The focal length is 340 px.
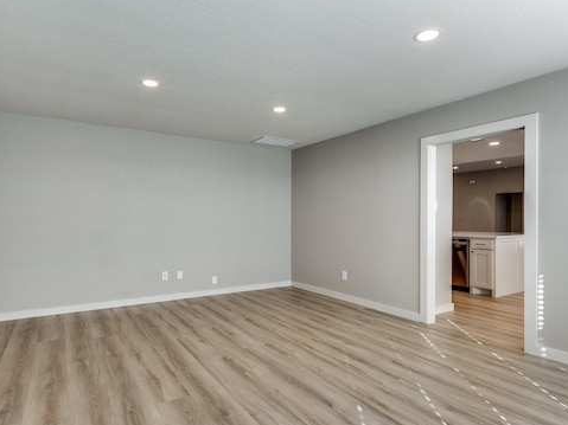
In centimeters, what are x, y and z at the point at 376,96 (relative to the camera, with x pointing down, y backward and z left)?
(-116, -351, -91)

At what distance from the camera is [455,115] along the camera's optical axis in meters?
3.73

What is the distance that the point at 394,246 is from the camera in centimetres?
437

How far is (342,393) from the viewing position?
7.52ft

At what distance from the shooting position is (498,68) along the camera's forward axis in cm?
292

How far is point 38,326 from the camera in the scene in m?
3.51

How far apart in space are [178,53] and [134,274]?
3.13 meters

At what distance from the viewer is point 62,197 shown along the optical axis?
13.3 feet

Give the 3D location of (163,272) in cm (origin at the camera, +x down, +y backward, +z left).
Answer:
(88, -476, 175)

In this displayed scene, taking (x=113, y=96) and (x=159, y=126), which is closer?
(x=113, y=96)

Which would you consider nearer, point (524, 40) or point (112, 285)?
point (524, 40)

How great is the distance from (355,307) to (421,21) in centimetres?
348

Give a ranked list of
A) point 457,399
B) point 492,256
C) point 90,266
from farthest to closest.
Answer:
point 492,256, point 90,266, point 457,399

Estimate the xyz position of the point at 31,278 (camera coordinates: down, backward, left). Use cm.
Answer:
(79, -382, 302)

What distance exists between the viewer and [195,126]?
14.6ft

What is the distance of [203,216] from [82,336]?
2.40 metres

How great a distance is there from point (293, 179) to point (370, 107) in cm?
247

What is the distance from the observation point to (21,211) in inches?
149

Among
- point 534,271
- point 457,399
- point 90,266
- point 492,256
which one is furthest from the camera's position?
point 492,256

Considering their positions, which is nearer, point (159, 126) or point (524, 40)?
point (524, 40)

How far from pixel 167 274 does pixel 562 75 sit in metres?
4.81

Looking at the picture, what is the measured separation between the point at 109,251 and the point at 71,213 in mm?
667

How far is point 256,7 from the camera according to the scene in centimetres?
199
